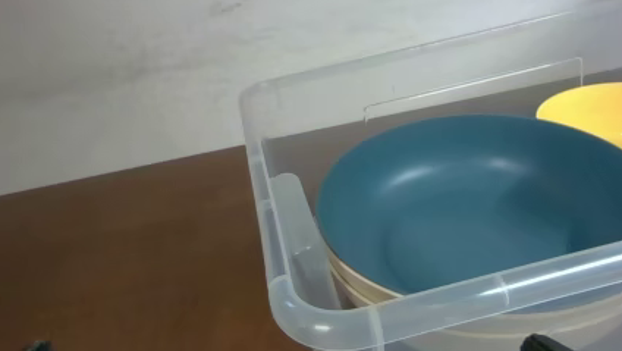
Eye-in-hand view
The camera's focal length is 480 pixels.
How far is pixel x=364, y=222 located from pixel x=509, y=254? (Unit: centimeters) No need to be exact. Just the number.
10
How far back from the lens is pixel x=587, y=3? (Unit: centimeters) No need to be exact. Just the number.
59
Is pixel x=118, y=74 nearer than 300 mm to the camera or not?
No.
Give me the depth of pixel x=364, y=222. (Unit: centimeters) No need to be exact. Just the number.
34
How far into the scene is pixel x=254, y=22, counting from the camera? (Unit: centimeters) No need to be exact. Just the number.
57
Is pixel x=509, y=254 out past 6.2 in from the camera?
Yes.
